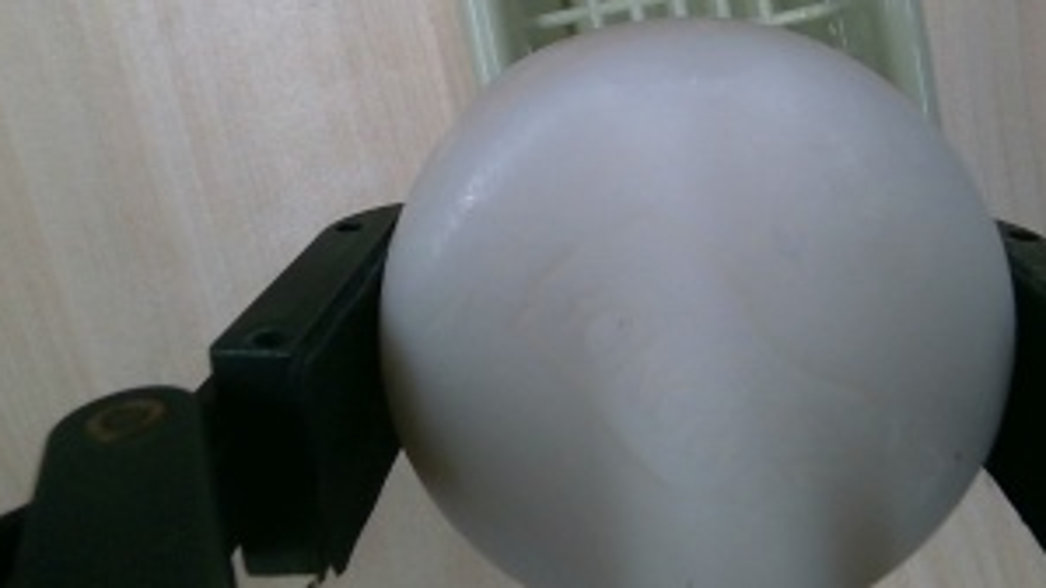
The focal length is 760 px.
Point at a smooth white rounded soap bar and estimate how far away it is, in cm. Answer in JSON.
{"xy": [697, 316], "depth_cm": 6.5}
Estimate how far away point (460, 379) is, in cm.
6.9
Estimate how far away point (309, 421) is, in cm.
6.6
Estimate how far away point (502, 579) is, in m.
0.192
